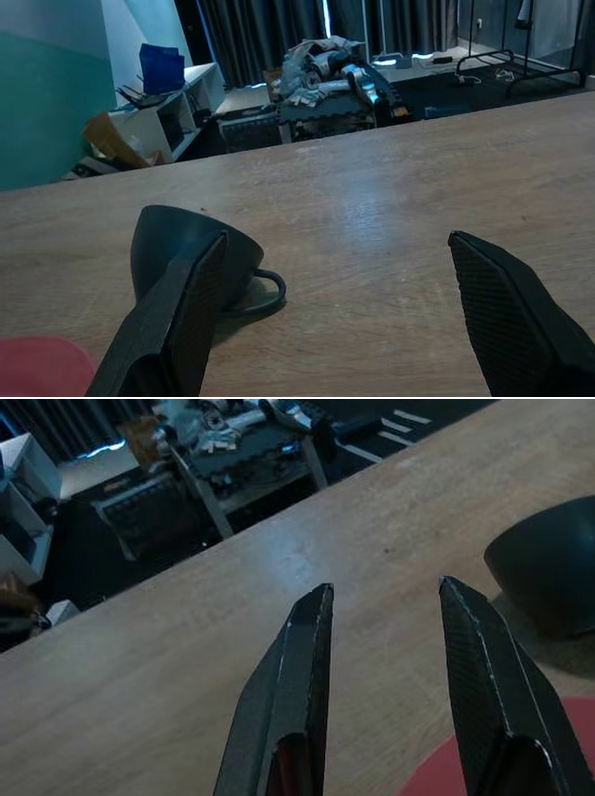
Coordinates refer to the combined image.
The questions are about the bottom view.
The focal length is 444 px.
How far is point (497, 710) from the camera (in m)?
0.067
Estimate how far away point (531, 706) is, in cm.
6.9
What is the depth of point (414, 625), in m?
0.329
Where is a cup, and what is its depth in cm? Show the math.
Pixel: (569, 562)
Edges: (549, 507), (592, 632)
Apparent size = sqrt((592 - 549)^2 + (632 - 507)^2) = 132 px
True size: about 7.7 cm
Distance = focal length * true size / apparent size = 444 * 7.7 / 132 = 25.9 cm
